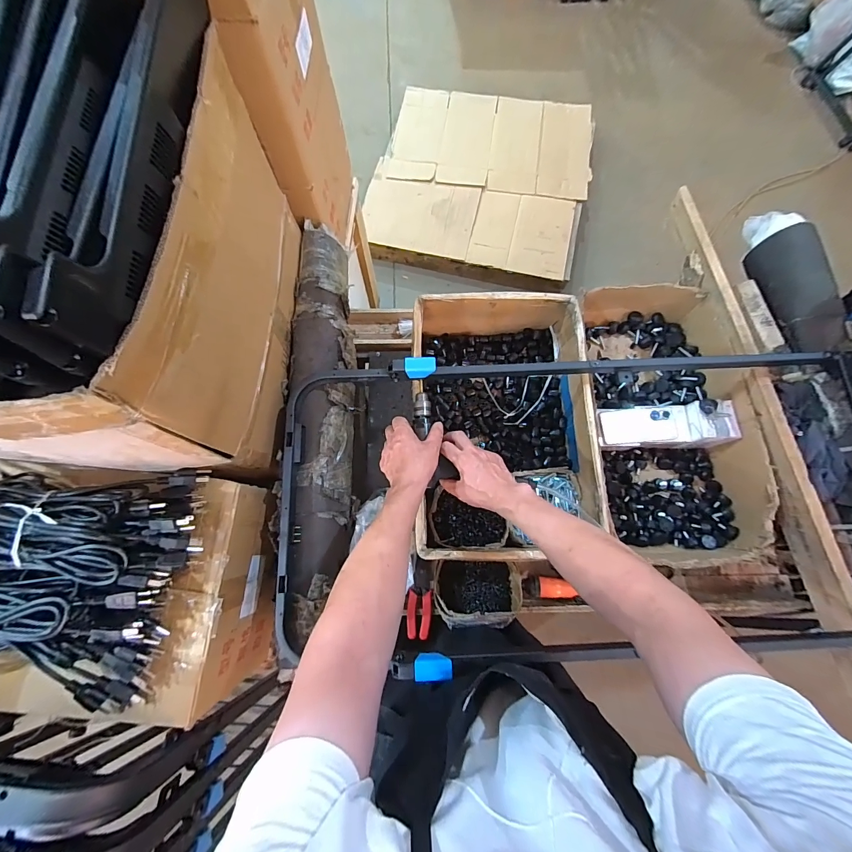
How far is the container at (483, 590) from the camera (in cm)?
74.4
